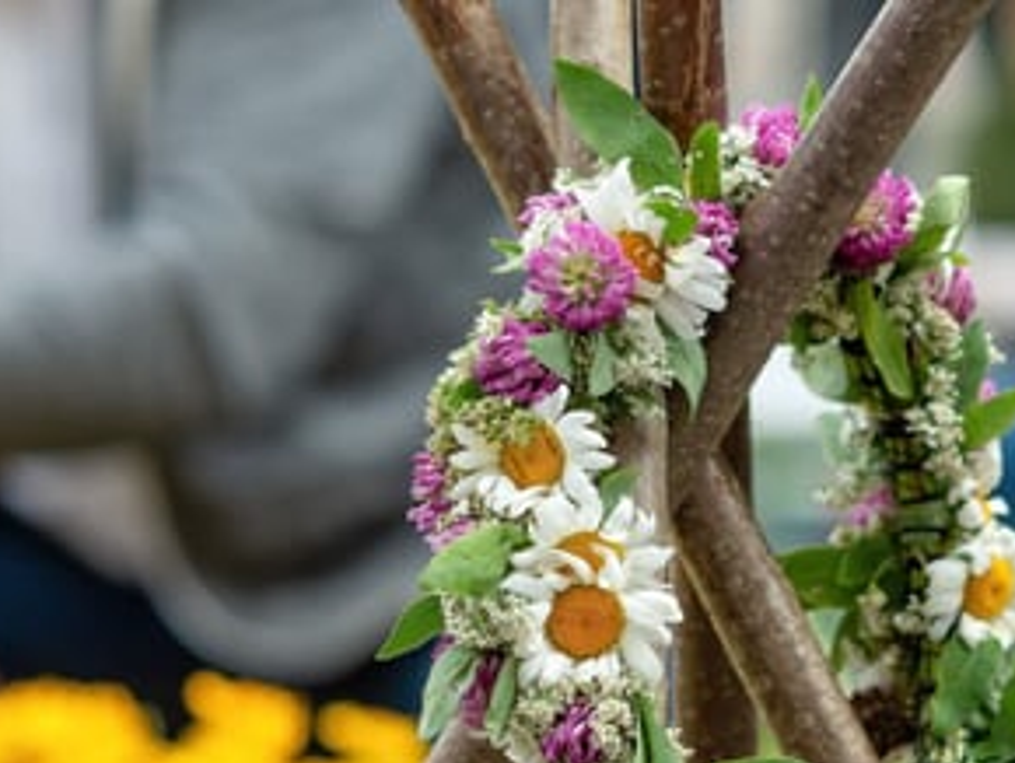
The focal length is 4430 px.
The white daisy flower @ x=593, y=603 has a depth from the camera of 1.2 meters.
